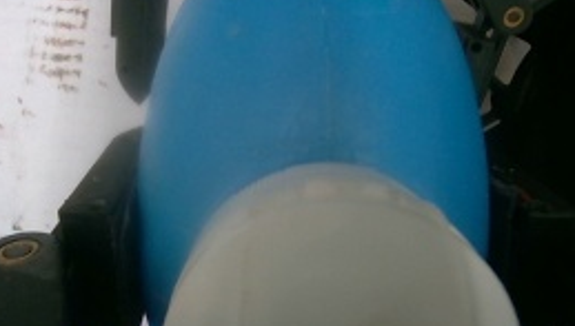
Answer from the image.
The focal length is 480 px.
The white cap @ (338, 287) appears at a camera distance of 0.053 meters.
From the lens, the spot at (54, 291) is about 0.061 meters away.
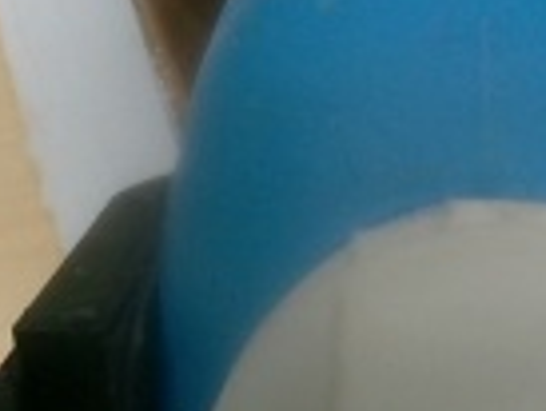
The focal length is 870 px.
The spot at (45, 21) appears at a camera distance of 0.433 meters.
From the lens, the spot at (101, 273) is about 0.084 meters away.
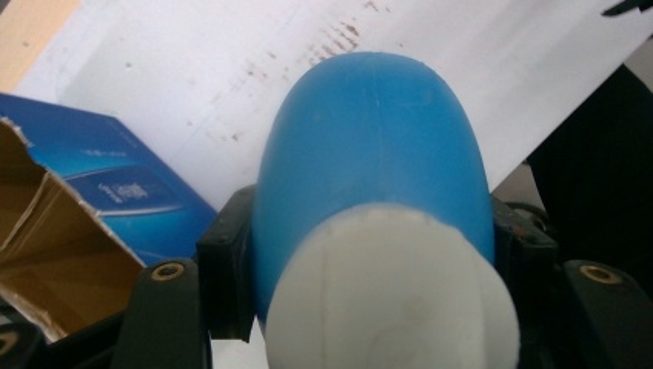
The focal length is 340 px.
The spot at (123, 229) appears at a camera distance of 0.251 meters.
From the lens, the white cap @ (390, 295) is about 0.052 meters away.
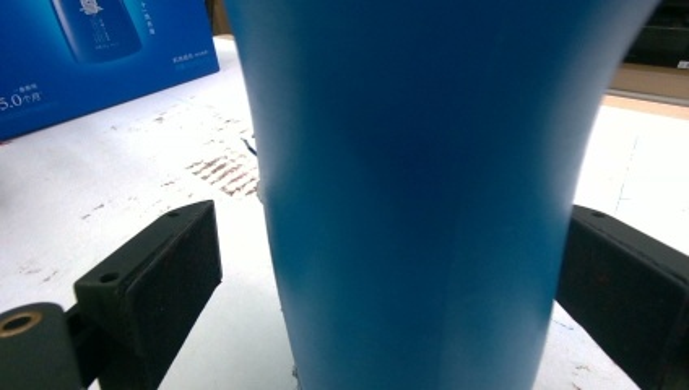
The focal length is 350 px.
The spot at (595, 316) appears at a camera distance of 0.077 meters.
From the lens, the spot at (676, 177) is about 0.221 meters away.
